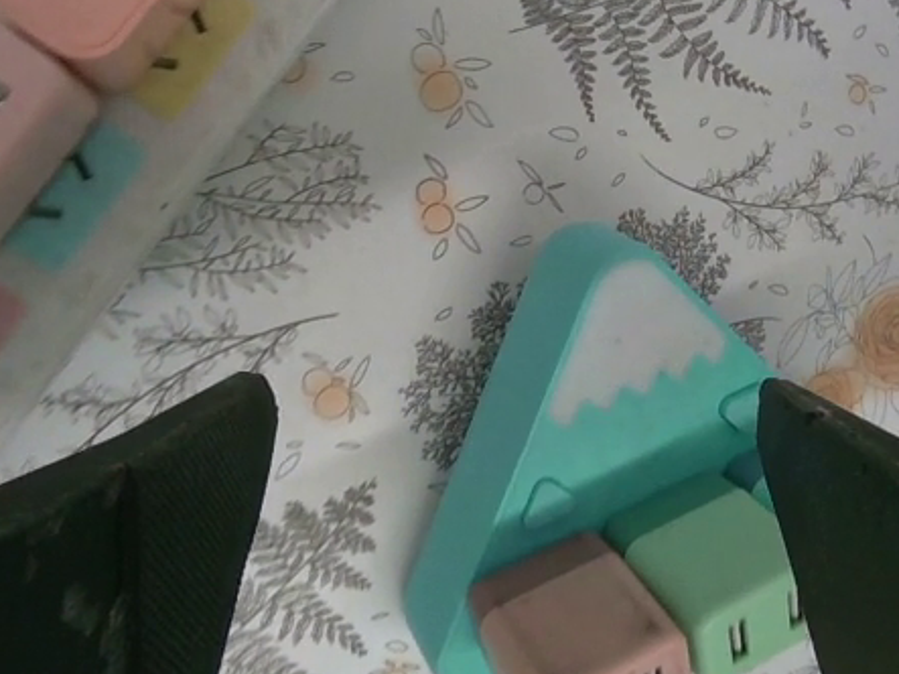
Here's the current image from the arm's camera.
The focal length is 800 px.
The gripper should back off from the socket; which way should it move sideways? Left.
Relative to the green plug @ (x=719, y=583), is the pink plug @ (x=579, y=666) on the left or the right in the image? Left.
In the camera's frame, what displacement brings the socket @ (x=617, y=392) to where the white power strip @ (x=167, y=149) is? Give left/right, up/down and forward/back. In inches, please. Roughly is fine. Left: 4 inches / up: 2 inches / back: 1 inch.
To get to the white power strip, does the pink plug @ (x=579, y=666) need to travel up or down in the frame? Up.
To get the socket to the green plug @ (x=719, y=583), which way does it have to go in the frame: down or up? Down.
